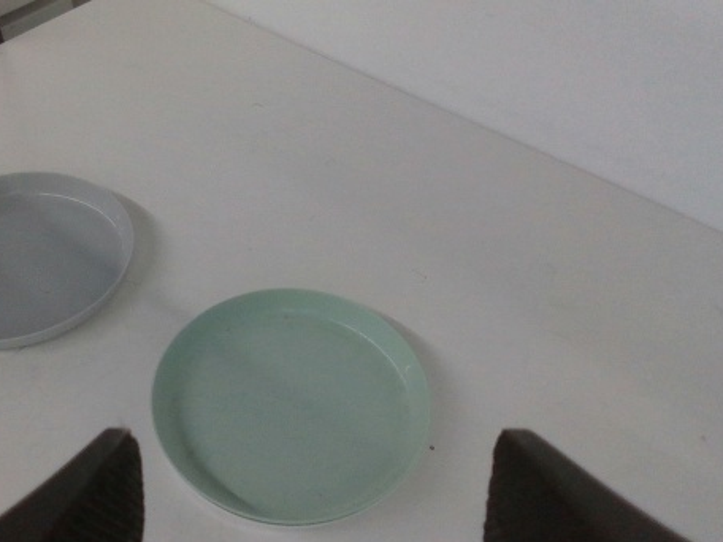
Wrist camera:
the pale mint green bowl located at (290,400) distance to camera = 490mm
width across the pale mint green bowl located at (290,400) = 185mm
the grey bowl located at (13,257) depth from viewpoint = 580mm
